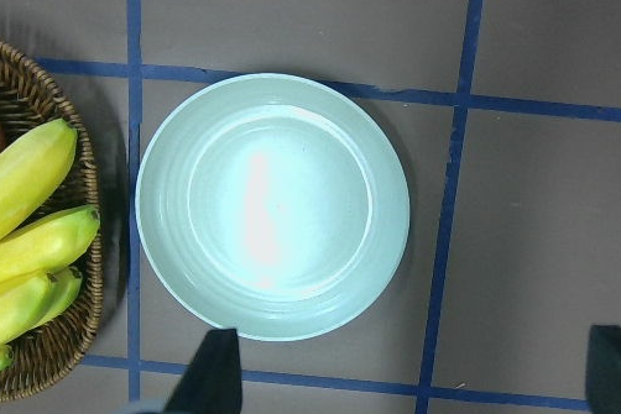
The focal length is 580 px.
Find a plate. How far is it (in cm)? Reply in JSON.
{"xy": [275, 207], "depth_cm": 43.3}
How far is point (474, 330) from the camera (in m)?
0.46
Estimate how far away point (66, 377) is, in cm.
47.9
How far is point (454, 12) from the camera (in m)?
0.41
